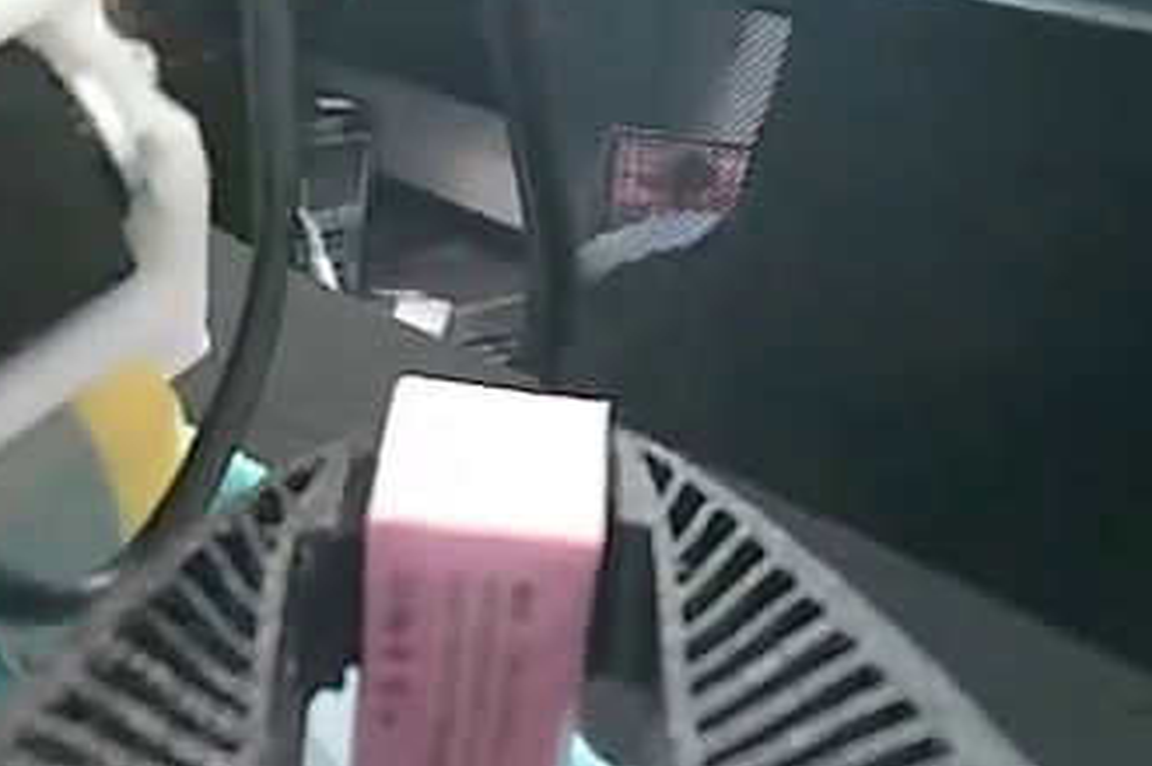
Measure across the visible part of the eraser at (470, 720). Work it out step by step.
Actual size ≈ 1.8 cm
Opposite edges: (355, 703), (570, 735)
Apparent size = sqrt((570 - 355)^2 + (735 - 703)^2) = 217 px
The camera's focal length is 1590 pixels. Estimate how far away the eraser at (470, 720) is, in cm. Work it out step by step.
Distance from the camera = focal length * actual size / apparent size = 1590 * 1.8 / 217 = 13.2 cm
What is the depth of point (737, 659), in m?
0.101
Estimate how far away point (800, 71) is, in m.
0.758
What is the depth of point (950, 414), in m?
0.740
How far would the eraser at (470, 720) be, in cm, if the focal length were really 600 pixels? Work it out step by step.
Distance from the camera = focal length * actual size / apparent size = 600 * 1.8 / 217 = 5.0 cm
